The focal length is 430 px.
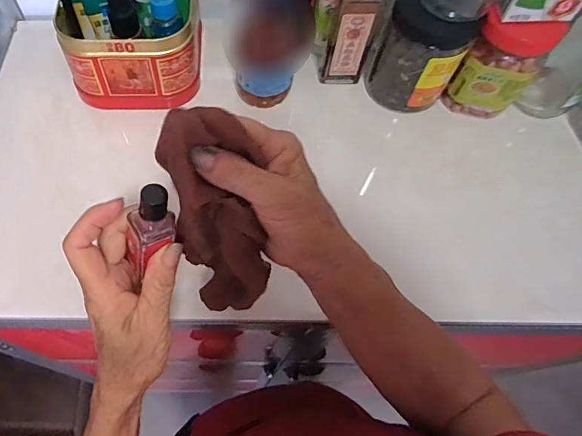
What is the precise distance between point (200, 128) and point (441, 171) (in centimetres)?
38.9

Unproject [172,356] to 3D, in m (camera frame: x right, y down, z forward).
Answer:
(-0.336, 0.389, 1.197)

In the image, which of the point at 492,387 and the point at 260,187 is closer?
the point at 260,187

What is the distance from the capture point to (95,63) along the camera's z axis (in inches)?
16.29

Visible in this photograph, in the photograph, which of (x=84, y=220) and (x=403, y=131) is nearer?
(x=84, y=220)

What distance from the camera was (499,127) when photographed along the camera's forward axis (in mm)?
545

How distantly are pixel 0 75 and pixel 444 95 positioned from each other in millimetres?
526

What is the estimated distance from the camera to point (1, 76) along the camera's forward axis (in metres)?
0.472

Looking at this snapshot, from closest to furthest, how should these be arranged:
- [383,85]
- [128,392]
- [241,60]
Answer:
[128,392] → [241,60] → [383,85]

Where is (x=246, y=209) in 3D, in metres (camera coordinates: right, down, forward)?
(-0.029, -0.005, 0.265)

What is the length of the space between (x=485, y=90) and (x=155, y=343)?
0.417 meters

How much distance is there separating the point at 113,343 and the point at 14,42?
0.460m

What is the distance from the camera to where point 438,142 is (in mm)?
551

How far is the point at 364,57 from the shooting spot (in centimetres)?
49.6

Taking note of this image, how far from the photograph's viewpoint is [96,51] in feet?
1.320

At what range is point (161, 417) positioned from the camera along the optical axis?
1159 mm

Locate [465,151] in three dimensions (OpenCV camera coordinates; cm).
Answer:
(19.9, -8.0, 55.0)

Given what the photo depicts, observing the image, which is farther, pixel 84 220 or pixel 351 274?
pixel 351 274

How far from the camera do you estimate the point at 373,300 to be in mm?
307

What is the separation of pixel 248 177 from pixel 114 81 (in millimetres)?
277

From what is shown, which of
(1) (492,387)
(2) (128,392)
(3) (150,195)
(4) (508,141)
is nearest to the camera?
(3) (150,195)

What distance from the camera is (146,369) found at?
276mm

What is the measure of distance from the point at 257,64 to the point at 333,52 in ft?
0.306
